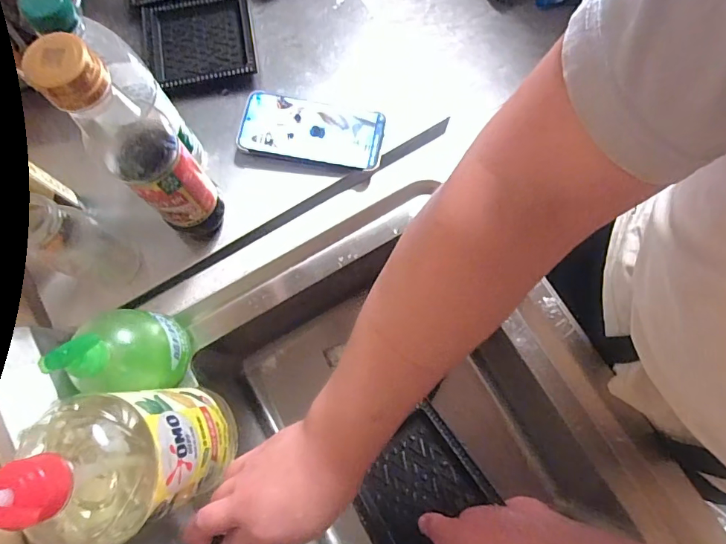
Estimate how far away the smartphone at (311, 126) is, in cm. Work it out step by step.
Edge pixels: (241, 121), (382, 144)
Physical size across the line of sight ≈ 16.6 cm
Size in the image = √((382 − 241)² + (144 − 121)²) = 143 px
Focal length ≈ 450 px
Distance from the camera = focal length × physical size / size in the image = 450 × 16.6 / 143 = 52.2 cm
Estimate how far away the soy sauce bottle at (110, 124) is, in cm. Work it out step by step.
Edge pixels: (36, 41), (221, 226)
Physical size across the line of sight ≈ 23.2 cm
Size in the image = √((221 − 36)² + (226 − 41)²) = 262 px
Distance from the camera = focal length × physical size / size in the image = 450 × 23.2 / 262 = 39.8 cm
